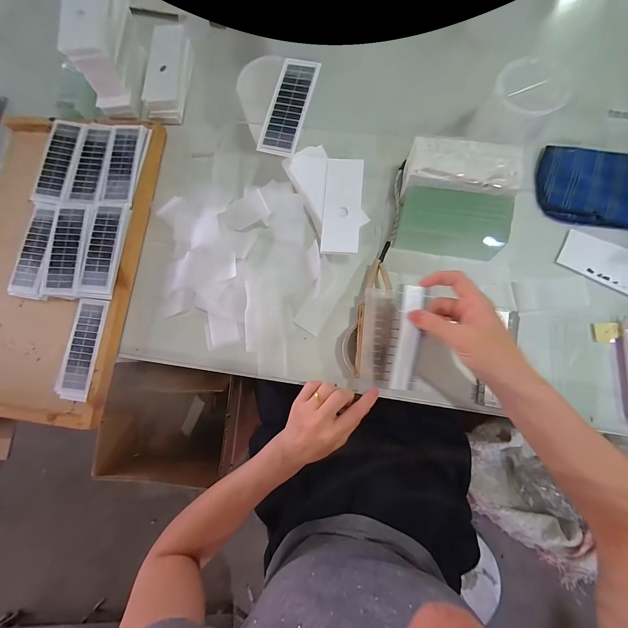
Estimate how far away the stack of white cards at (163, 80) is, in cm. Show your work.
Opposite edges: (176, 24), (159, 121)
Actual size ≈ 17.3 cm
Size in pixels = sqrt((176 - 159)^2 + (121 - 24)^2) = 98 px
Focal length ≈ 260 px
Depth = focal length * actual size / size in pixels = 260 * 17.3 / 98 = 45.9 cm
